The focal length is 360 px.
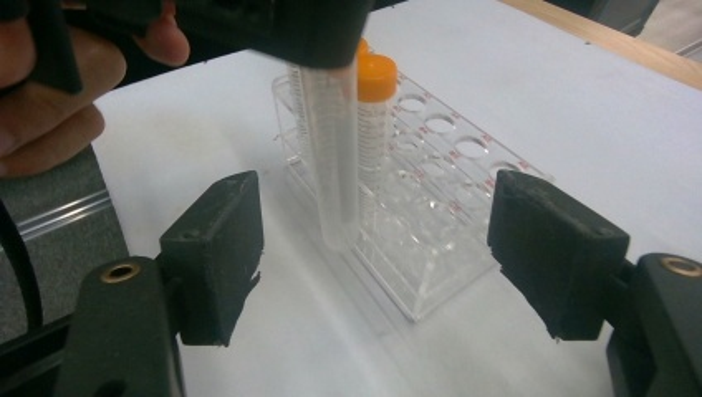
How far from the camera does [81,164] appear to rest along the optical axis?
1.24 meters

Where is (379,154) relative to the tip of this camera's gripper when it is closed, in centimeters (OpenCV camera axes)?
(0.6, -2.8, 6.6)

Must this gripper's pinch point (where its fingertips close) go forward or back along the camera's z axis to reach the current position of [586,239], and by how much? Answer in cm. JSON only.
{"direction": "back", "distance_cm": 4.2}

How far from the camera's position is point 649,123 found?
1.029 feet

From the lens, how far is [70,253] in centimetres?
101.3

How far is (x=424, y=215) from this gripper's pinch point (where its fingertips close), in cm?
5.8

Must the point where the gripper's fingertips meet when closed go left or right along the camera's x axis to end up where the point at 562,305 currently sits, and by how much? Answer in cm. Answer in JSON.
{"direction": "right", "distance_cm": 3.6}

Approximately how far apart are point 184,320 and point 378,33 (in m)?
0.42

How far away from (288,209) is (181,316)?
0.19 metres

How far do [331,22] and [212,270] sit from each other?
0.06m

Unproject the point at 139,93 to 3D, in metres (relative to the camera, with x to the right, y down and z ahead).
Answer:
(-0.204, -0.102, 0.346)

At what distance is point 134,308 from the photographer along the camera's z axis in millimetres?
58

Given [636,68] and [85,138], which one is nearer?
[85,138]

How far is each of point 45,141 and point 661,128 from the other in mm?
420

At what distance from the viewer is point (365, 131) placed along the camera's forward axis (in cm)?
16.6

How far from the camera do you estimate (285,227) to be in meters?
0.24

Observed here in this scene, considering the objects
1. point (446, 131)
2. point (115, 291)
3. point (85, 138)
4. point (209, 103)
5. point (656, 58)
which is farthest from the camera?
point (656, 58)

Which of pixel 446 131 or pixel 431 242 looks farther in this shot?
pixel 446 131

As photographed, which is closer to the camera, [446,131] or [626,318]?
[626,318]

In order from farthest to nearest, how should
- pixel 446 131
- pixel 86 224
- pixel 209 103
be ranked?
pixel 86 224 > pixel 209 103 > pixel 446 131

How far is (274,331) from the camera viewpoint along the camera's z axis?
0.656 feet

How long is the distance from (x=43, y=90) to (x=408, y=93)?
0.18m

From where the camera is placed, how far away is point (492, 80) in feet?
1.17

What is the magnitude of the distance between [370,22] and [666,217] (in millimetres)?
356

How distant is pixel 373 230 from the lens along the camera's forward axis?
0.678 ft

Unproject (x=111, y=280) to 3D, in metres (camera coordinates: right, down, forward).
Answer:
(-0.043, 0.015, 0.065)

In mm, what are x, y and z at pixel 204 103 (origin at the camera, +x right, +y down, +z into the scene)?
(-137, -89, 336)
